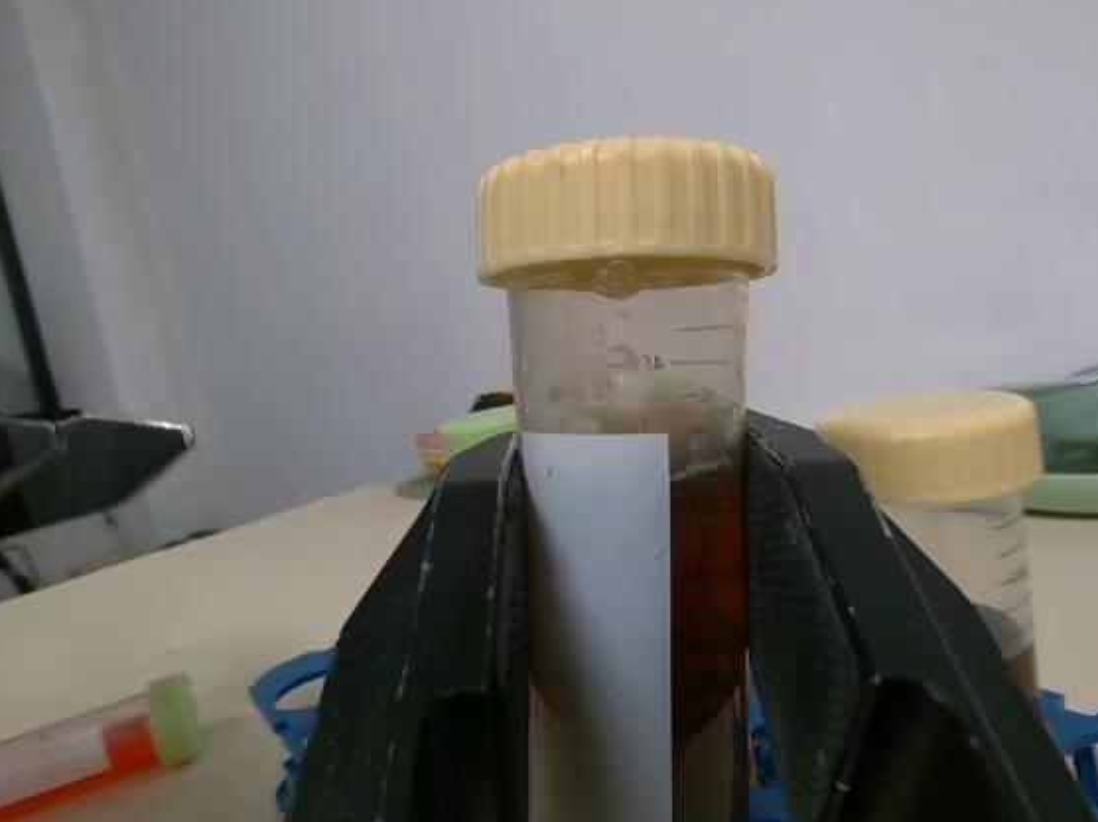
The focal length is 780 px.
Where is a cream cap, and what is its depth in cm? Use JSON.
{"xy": [685, 200], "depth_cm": 7.2}
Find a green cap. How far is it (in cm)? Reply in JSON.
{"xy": [172, 706], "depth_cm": 30.5}
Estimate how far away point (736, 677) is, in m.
0.081
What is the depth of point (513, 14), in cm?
79.2
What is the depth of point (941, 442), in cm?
12.0
